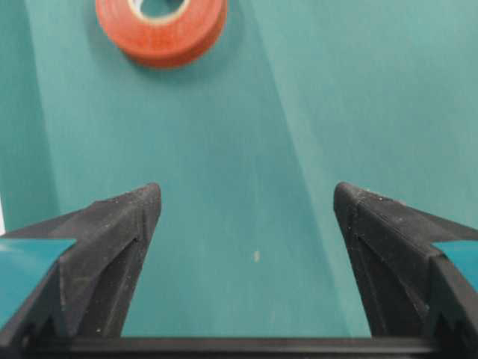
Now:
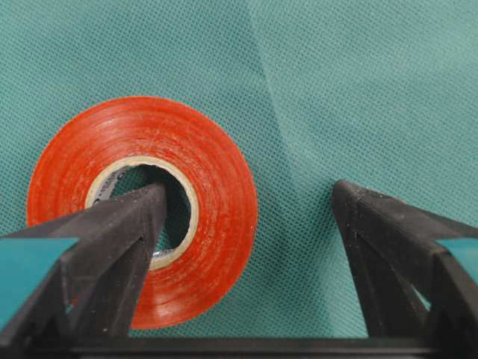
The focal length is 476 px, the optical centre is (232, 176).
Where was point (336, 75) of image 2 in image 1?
out of view
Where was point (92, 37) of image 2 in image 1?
out of view
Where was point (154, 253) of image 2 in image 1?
moved
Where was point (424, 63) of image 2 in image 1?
out of view
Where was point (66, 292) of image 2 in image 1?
on the gripper
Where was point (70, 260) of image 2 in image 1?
on the gripper
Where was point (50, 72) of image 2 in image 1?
out of view
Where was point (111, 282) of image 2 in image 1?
on the gripper
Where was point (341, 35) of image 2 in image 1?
out of view
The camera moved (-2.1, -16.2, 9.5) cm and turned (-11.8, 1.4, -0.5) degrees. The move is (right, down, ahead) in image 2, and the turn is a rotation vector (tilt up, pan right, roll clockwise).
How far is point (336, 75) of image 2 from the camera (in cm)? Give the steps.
Same point in image 1: out of view, so can't triangulate
Depth by eye ≈ 15.9 cm
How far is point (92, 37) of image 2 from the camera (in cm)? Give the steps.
Same point in image 1: out of view, so can't triangulate
Depth by eye ≈ 16.3 cm
